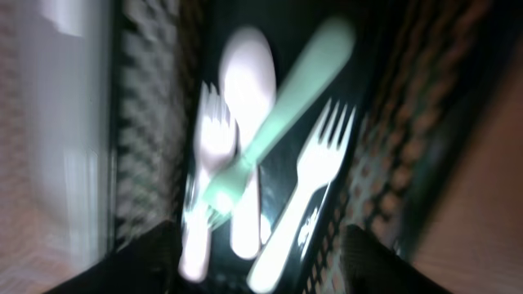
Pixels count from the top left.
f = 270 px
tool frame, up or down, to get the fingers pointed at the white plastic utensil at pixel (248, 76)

up

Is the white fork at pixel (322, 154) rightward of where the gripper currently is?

Yes.

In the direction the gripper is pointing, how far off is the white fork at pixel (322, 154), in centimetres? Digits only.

9.0

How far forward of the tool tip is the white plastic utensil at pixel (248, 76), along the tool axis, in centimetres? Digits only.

10.2

